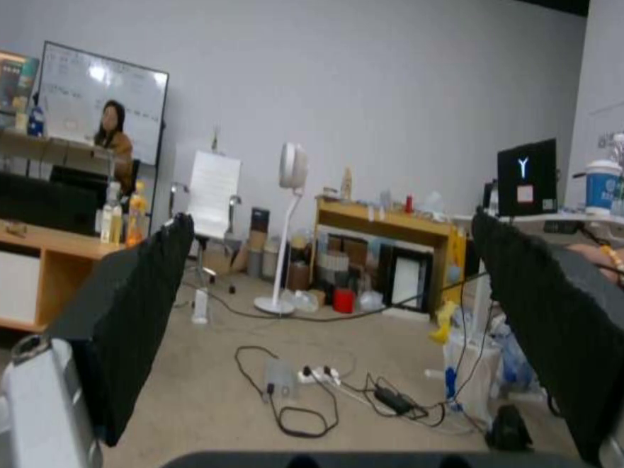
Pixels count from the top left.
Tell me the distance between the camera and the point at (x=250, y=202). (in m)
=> 4.20 meters
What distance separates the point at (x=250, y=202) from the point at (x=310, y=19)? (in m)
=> 1.85 meters
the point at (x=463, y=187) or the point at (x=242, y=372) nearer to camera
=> the point at (x=242, y=372)
